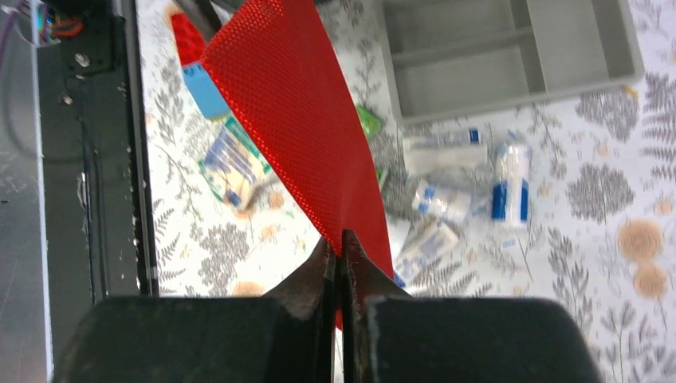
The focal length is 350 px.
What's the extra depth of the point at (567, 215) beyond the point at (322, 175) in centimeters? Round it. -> roughly 23 cm
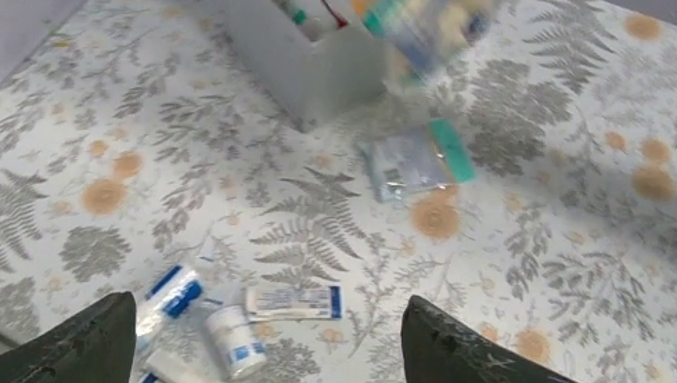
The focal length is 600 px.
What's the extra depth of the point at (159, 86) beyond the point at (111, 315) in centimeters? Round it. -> roughly 51 cm
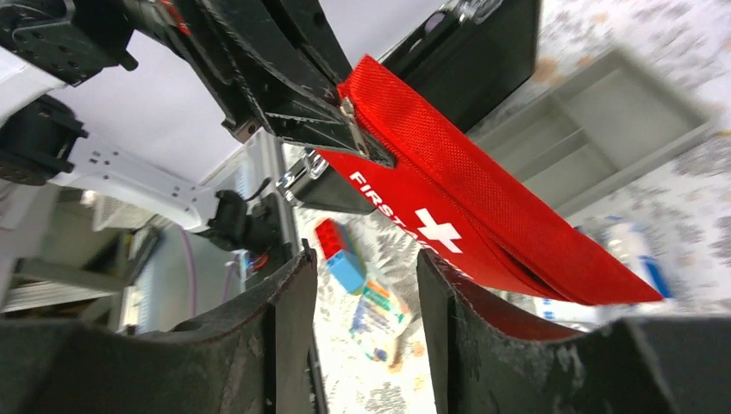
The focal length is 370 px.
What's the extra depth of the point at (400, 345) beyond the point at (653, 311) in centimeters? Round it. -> roughly 15 cm
